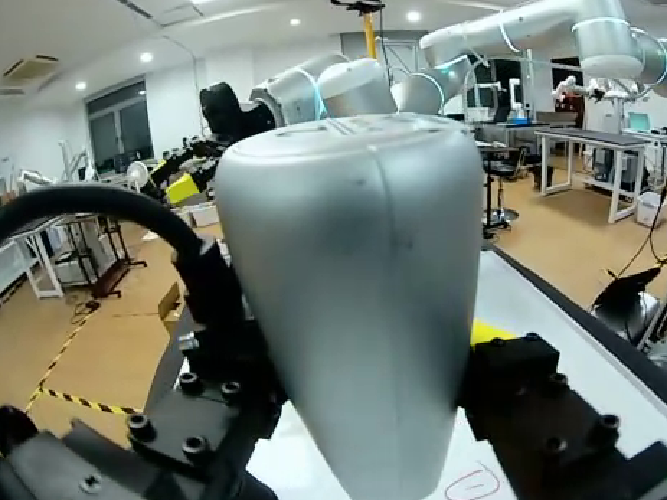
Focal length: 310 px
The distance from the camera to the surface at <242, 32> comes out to 3.41 meters.
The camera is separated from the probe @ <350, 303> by 0.06 meters.
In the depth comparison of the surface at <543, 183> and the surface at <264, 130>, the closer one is the surface at <264, 130>.
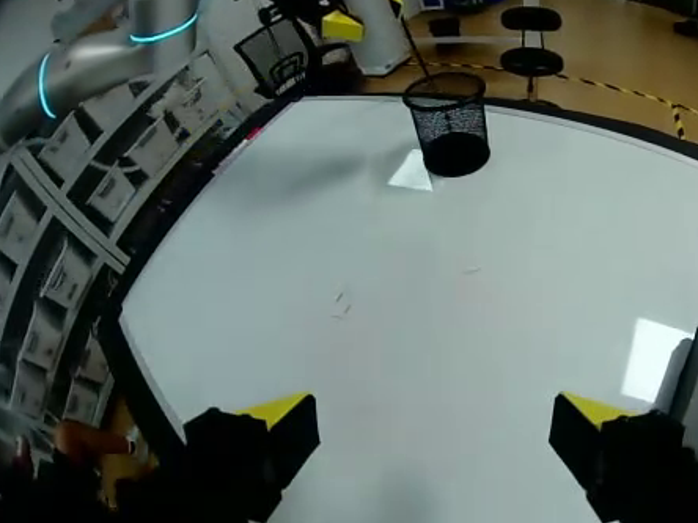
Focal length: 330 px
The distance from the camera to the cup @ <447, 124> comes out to 0.31 meters.
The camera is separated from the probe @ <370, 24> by 0.26 meters.
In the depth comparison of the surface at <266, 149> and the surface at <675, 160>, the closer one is the surface at <675, 160>.
